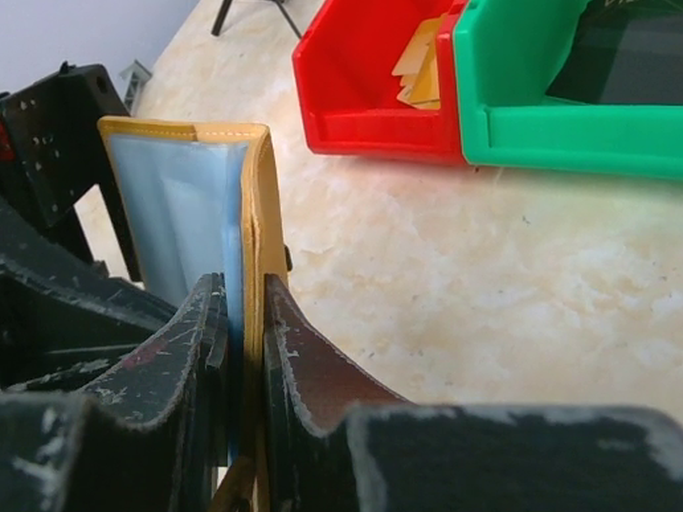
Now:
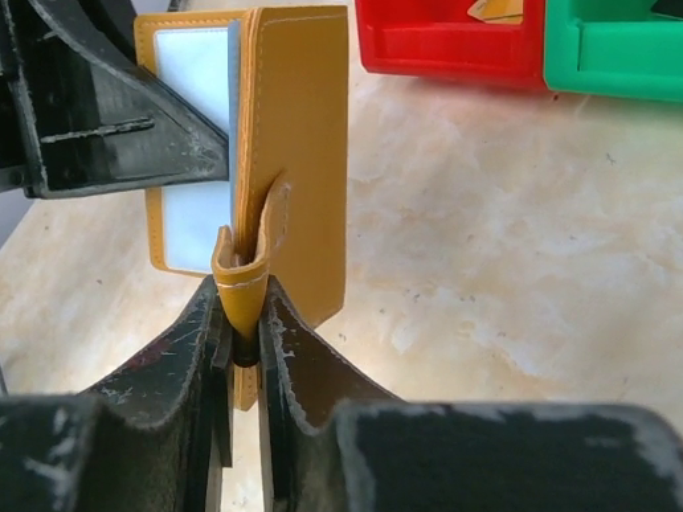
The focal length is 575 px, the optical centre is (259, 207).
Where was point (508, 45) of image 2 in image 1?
[431, 128]
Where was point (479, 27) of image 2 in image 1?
[406, 112]
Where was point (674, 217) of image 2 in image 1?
[581, 268]
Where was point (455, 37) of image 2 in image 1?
[387, 122]
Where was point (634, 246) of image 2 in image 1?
[552, 295]
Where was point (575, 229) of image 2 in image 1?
[502, 284]
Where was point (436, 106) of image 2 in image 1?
[376, 181]
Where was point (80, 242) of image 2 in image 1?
hidden
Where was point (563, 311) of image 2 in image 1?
[499, 358]
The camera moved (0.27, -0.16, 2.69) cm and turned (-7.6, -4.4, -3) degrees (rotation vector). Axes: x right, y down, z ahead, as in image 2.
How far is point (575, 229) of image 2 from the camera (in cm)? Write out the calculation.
Same point in image 1: (502, 284)
Lens distortion: small
With the camera's turn undone = (502, 284) rotated by (7.6, 4.4, 3) degrees = (550, 223)
Disparity in x = 550 - 575 = -25 px
Pixels from centre = 550 - 259 = 291 px
Depth = (focal length * move right - pixels from centre * move ahead) / disparity = (575 * 0.27 - 291 * 2.69) / (-25) = (155.25 - 782.79) / (-25) = -627.54 / (-25) = 25.1 cm
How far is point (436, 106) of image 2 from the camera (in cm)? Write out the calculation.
Same point in image 1: (376, 181)
Lens distortion: small
With the camera's turn undone = (376, 181) rotated by (7.6, 4.4, 3) degrees = (428, 110)
Disparity in x = 428 - 436 = -8 px, too small to triangulate
Depth by eye ~ 33.5 cm
